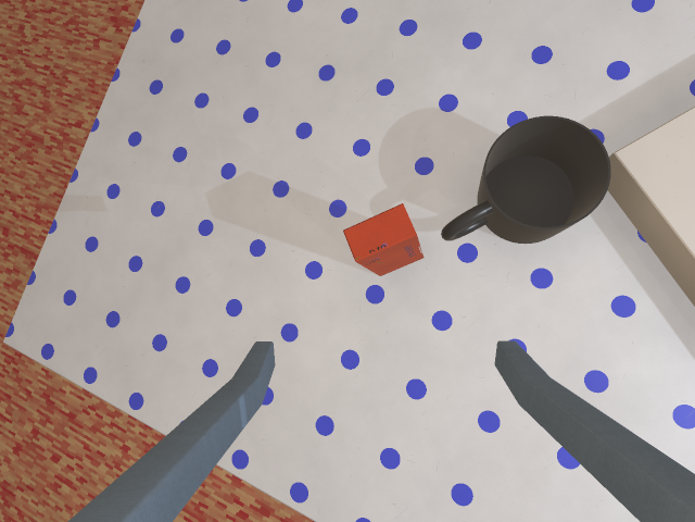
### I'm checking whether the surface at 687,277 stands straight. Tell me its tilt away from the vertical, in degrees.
0

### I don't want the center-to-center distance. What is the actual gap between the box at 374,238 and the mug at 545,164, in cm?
1.8

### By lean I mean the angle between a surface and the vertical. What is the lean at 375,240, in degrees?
90

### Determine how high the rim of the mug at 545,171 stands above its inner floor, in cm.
6.3

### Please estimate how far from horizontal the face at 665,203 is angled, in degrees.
0

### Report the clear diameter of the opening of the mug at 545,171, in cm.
7.4

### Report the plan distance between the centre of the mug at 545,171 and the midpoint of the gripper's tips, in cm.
13.6

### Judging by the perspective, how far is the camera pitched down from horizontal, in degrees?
75

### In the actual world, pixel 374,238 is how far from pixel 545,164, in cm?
17.7

